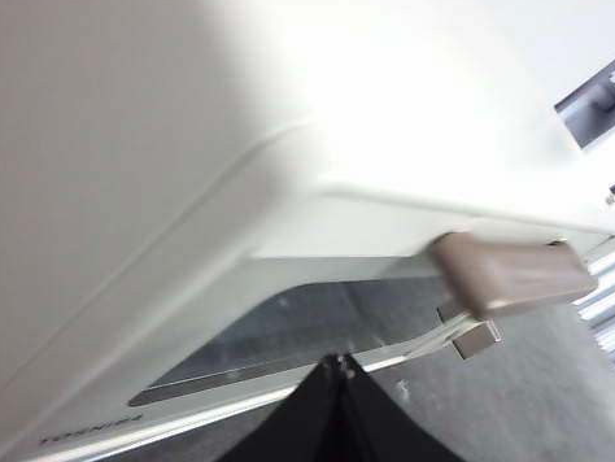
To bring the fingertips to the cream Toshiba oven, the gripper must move 0.029 m to the left, 0.048 m up and 0.016 m forward.
